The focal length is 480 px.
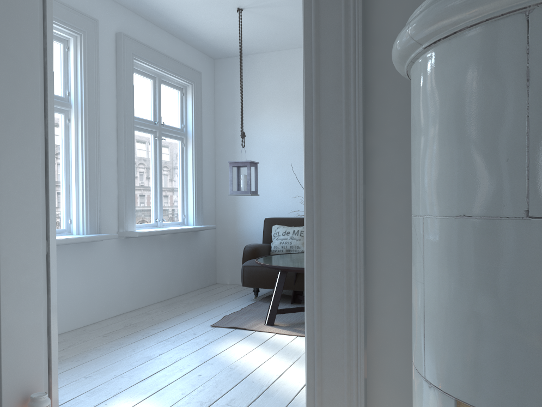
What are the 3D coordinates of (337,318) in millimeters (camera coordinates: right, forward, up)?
(192, 1387, -331)

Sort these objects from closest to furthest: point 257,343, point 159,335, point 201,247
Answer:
1. point 257,343
2. point 159,335
3. point 201,247

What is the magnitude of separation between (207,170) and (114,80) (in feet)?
5.94

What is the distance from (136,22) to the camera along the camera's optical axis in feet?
15.2

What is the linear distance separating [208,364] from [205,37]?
3678 millimetres

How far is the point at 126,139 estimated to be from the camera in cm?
437

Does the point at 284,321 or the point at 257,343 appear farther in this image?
the point at 284,321

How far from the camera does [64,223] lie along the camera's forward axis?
3.84m

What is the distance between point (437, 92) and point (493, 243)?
0.29 meters

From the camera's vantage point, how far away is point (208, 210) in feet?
19.4

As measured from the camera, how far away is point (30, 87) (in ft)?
6.86

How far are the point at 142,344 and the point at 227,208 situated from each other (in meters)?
2.81

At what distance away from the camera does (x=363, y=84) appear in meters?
1.37

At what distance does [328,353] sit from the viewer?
140cm

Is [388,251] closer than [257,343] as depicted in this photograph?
Yes

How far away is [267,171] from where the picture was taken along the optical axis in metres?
5.81

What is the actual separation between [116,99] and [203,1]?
3.89 ft

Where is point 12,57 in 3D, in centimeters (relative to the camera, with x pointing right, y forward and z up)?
(-107, 201, 60)

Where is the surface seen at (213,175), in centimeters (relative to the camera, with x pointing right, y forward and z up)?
(-72, 602, 35)

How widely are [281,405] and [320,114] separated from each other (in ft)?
5.07

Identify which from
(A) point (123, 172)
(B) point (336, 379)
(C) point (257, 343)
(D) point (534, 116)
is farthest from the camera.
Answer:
(A) point (123, 172)

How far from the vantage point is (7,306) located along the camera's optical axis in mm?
1968
